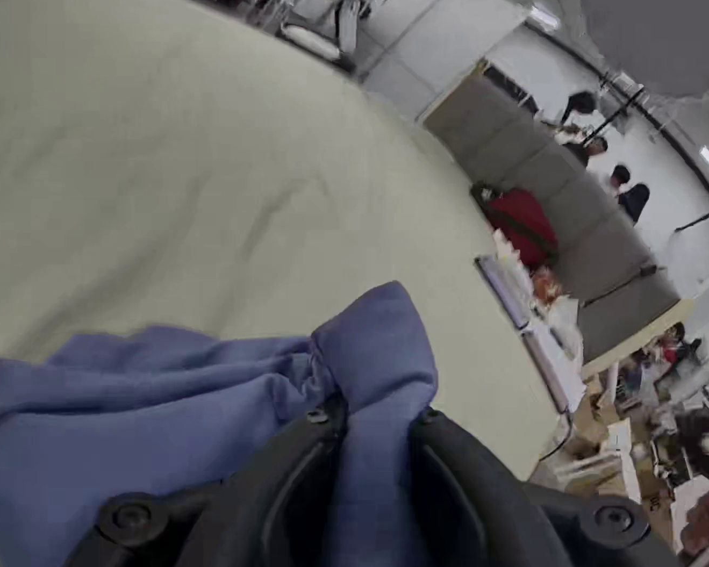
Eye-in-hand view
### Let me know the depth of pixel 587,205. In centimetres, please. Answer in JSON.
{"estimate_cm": 70.3}

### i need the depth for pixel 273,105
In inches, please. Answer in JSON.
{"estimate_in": 15.0}

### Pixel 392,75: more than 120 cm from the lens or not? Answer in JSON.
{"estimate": true}

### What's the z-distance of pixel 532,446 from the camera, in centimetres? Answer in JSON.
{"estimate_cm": 32.1}

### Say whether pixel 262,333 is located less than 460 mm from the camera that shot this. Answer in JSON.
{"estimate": true}

